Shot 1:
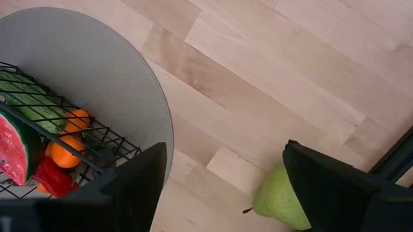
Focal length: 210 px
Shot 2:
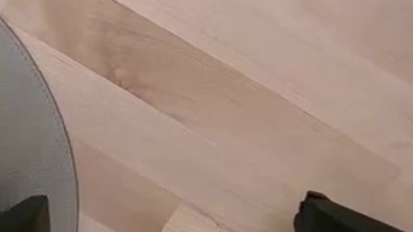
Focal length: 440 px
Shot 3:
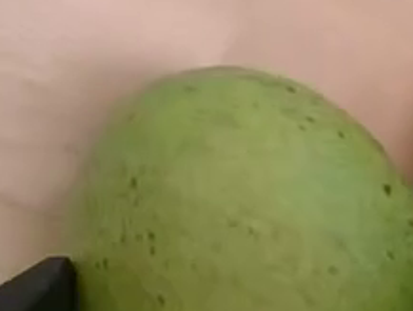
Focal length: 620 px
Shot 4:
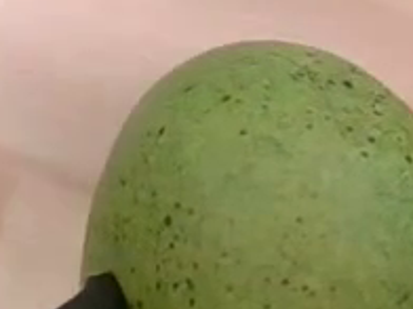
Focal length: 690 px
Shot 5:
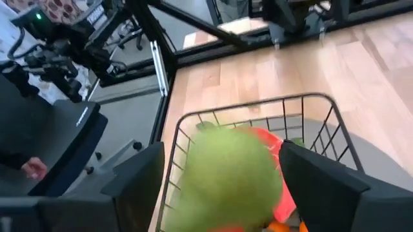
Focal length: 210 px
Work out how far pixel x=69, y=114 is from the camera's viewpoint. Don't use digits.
one hundred twenty-six centimetres
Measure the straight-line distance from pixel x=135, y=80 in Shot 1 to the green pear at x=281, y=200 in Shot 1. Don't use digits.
twenty-six centimetres
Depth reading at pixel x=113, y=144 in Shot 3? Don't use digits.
eleven centimetres
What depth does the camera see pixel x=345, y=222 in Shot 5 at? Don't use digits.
six centimetres
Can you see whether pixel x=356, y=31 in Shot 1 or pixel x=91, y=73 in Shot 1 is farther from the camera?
pixel x=91, y=73 in Shot 1
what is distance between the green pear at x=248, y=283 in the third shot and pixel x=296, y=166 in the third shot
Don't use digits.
two centimetres
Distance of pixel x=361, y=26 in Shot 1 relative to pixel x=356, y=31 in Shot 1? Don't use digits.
one centimetre
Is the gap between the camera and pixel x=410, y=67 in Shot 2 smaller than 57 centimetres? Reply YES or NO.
YES
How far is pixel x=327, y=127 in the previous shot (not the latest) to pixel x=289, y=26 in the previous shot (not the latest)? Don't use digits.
thirteen centimetres
